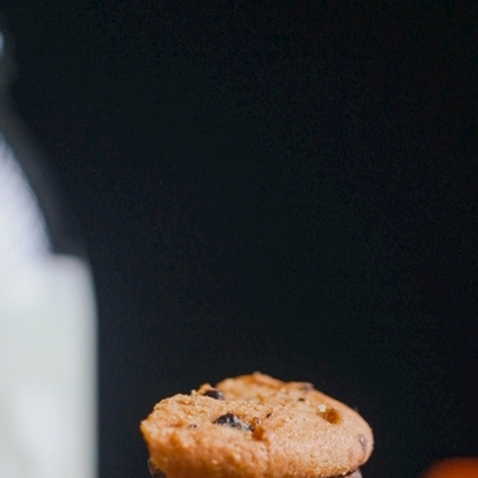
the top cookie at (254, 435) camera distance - 322 millimetres
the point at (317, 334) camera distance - 551 millimetres
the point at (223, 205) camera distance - 550 millimetres
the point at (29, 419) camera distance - 484 millimetres
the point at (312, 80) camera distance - 550 millimetres
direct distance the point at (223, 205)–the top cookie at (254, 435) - 237 millimetres
